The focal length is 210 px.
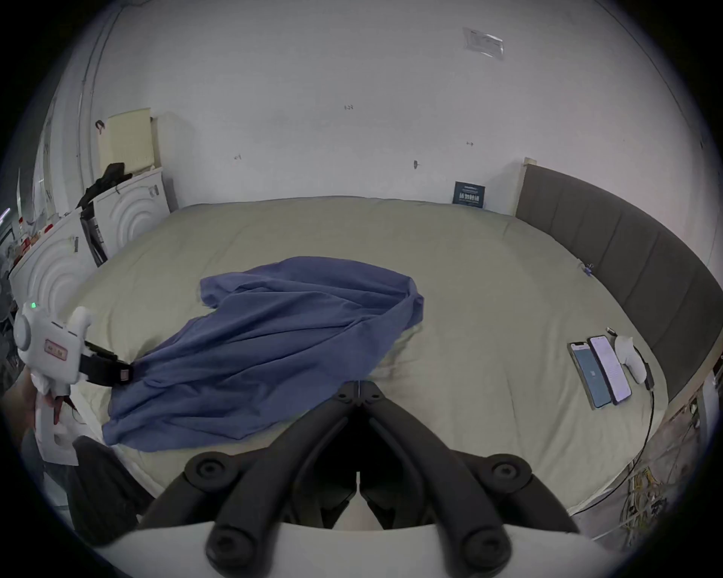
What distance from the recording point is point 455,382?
243 mm

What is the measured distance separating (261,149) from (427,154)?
0.864 m

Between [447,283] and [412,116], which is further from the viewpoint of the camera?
[412,116]

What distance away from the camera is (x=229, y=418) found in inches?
6.79

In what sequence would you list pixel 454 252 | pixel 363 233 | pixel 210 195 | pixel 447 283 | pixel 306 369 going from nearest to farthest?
pixel 306 369 < pixel 447 283 < pixel 454 252 < pixel 363 233 < pixel 210 195

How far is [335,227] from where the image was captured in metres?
0.631

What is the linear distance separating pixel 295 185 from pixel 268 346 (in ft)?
3.432

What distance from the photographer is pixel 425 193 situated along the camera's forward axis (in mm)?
1007

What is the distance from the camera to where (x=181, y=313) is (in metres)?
0.313

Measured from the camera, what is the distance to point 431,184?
0.977 metres

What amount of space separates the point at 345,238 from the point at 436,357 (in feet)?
1.307

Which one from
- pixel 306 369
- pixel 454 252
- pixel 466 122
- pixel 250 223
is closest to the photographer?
pixel 306 369

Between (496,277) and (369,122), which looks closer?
(496,277)

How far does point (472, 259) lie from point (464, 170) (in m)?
0.718

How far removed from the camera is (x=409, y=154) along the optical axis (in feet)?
2.956

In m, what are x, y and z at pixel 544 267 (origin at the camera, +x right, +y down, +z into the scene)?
(0.515, -0.061, 0.460)

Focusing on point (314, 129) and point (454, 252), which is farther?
point (314, 129)

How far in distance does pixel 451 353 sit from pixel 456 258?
0.954 feet

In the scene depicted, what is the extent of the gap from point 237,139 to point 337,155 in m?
0.592

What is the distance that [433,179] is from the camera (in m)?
0.962

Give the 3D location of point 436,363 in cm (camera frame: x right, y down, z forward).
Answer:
(10.1, 10.0, 26.7)

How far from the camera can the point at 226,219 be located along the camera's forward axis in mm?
748

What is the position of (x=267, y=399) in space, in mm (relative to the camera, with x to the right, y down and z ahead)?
(-98, 116, 191)
